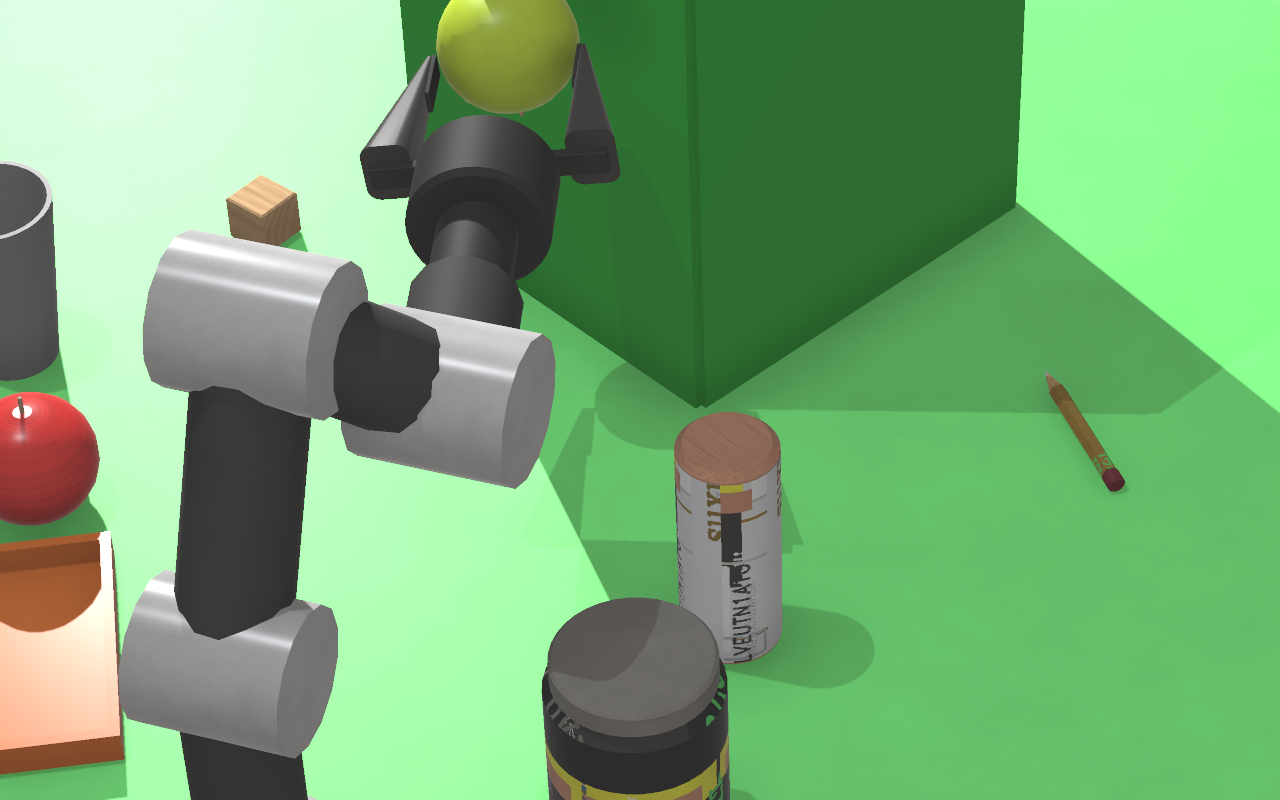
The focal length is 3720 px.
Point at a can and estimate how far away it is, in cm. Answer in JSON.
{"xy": [730, 531], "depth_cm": 184.9}
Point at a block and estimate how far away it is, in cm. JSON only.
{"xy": [263, 212], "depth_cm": 216.2}
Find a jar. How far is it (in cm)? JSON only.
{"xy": [636, 705], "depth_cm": 171.1}
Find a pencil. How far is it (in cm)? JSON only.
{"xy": [1085, 435], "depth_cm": 202.6}
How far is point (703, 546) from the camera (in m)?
1.860
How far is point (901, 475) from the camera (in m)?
2.020
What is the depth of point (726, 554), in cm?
186.0
